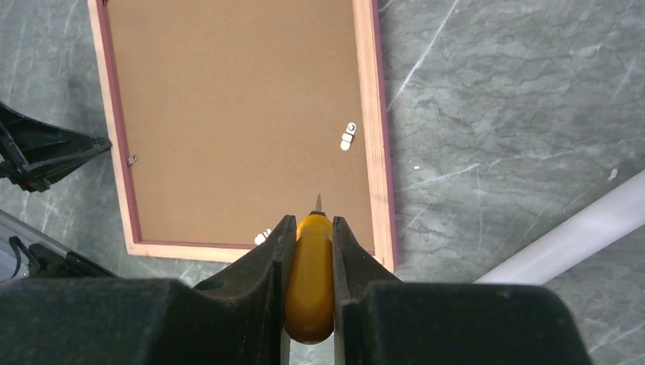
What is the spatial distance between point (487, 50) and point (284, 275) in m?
0.231

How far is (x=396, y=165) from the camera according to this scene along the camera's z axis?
0.278 meters

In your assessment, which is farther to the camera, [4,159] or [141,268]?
[141,268]

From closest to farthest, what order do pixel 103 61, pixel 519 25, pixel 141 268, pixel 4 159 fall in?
pixel 519 25 → pixel 4 159 → pixel 103 61 → pixel 141 268

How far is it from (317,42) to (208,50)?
121 millimetres

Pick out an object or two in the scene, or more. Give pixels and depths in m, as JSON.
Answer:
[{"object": "screwdriver", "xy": [309, 281], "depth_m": 0.101}]

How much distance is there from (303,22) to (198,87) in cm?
13.4

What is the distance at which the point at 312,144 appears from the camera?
303mm

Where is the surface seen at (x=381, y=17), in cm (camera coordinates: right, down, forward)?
(4.3, -13.3, 26.8)

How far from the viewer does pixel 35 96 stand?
48.2 cm

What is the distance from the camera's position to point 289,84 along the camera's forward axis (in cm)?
30.1

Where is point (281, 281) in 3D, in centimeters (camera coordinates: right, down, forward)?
(-1.2, 2.6, 8.6)

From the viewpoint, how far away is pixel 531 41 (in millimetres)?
228

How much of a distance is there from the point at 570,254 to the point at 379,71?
7.37 inches

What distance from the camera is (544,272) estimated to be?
8.72 inches

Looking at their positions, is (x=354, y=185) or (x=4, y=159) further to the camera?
(x=4, y=159)

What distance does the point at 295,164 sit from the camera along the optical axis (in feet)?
1.030

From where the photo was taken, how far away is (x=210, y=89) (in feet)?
1.108
